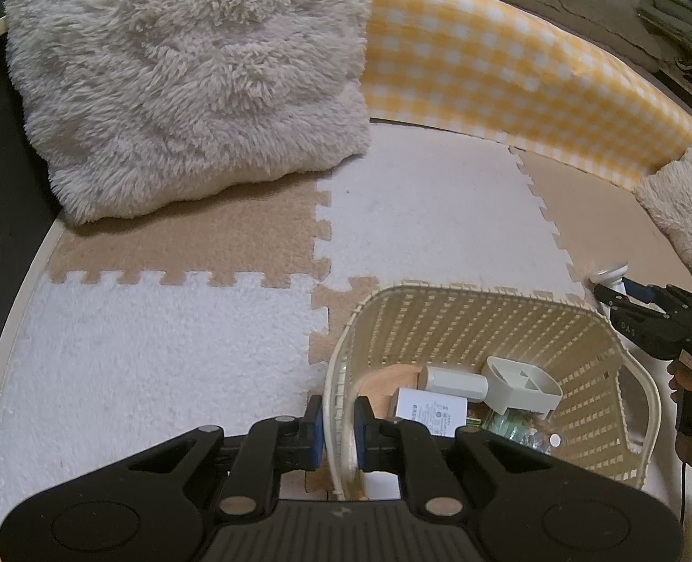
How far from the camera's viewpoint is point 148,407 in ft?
0.701

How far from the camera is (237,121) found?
10.66 inches

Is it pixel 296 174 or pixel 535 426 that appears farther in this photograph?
pixel 296 174

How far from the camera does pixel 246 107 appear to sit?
0.263 m

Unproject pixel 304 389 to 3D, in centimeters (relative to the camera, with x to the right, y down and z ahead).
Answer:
(-3.0, 7.7, 23.8)

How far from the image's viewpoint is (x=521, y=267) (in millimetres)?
336

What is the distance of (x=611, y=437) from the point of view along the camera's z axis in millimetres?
166

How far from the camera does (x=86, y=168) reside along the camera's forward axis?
0.246 m

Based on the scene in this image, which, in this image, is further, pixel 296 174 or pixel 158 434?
pixel 296 174

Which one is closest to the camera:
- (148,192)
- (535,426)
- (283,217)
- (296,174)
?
(535,426)

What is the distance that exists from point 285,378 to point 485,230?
0.261m

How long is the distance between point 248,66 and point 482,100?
0.340 metres

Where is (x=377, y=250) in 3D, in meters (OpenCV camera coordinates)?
(0.029, -0.029, 0.324)

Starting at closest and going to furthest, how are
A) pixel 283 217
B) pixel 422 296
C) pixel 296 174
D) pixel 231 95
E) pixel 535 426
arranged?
pixel 422 296 < pixel 535 426 < pixel 231 95 < pixel 283 217 < pixel 296 174

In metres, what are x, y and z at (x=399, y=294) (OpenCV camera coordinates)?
(0.029, 0.007, 0.187)

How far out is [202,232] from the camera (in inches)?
12.37

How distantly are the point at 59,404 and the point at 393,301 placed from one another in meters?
0.272

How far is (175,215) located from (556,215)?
46.1 centimetres

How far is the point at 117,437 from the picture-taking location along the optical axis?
7.71 inches

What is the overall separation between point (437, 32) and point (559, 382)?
1.329ft

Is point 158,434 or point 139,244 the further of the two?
point 139,244

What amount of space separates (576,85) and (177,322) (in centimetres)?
57.1

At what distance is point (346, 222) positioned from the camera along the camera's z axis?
341 mm
